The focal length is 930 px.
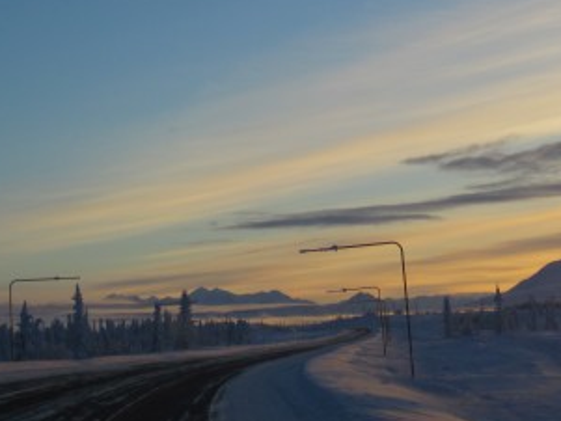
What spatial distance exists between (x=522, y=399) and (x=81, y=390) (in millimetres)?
20138

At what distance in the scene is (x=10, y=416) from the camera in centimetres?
2957

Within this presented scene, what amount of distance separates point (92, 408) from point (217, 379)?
19.7 meters

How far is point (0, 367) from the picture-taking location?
6359 cm

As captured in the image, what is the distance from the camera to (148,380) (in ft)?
165

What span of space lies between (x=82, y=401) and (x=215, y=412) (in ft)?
22.3

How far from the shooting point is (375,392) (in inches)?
1563

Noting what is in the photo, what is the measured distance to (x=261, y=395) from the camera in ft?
132

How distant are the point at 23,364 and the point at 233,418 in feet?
144

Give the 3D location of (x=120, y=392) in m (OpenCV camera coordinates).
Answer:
(-6.84, 7.76, 41.31)

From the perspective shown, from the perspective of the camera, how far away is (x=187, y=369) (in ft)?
210

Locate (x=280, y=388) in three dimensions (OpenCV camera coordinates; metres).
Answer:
(0.04, 8.33, 44.75)

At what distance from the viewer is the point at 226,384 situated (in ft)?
155

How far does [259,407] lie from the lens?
34.5 metres

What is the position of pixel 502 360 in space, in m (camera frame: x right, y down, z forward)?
(18.15, 12.23, 76.64)

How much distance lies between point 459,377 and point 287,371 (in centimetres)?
1092

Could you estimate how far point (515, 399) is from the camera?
43858 mm

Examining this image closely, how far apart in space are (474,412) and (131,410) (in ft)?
44.5
